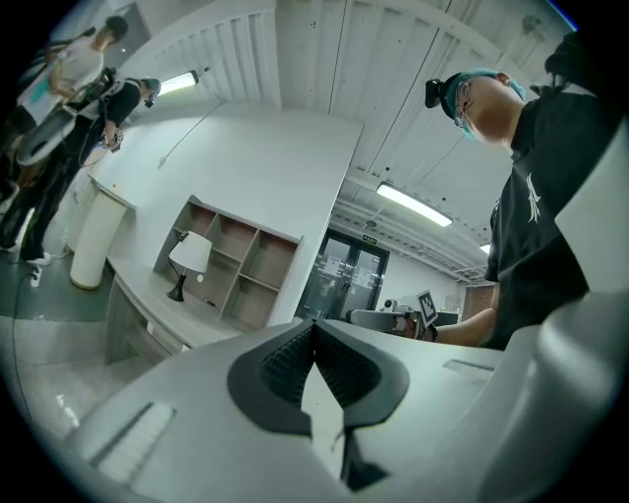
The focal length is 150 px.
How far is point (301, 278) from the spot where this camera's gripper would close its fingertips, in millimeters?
825

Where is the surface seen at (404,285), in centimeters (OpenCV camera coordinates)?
(239.0, 95.5, 357.5)

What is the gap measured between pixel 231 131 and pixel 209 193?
2.796 feet

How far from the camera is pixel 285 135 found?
4.051 feet

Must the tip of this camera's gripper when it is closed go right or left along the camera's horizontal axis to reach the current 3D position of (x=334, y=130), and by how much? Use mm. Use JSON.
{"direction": "right", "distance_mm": 196}

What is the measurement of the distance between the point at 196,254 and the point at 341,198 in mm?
2682

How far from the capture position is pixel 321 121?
4.362 feet

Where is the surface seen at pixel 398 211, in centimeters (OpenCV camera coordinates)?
(158.2, -72.6, 256.0)

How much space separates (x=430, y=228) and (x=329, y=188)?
8.842 ft

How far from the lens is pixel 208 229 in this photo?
2.602 feet

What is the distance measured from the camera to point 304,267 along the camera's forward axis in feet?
3.046

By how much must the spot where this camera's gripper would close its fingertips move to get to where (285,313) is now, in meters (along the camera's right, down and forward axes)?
(-0.188, 0.337, 0.742)

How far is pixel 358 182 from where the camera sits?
2.039 metres

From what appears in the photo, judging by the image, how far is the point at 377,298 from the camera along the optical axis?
345.8 centimetres

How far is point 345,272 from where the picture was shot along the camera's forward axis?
360.2cm

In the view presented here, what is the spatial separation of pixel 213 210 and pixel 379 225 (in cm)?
312.6

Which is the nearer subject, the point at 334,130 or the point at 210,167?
the point at 210,167

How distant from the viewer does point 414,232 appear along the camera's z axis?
2842mm

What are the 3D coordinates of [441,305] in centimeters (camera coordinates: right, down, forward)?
(376.8, 164.9, 348.4)

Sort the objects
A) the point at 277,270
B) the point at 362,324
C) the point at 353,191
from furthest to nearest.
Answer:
the point at 353,191 → the point at 277,270 → the point at 362,324

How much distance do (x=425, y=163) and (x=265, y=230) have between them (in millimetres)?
2059

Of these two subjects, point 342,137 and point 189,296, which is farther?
point 342,137

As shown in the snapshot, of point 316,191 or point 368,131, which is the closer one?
point 316,191

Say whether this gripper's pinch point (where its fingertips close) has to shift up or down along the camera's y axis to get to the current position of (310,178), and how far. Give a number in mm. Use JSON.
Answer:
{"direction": "up", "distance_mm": 620}

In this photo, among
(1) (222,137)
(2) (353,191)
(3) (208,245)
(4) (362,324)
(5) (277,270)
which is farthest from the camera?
(2) (353,191)

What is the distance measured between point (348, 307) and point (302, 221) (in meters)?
3.024

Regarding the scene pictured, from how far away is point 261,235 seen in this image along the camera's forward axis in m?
0.874
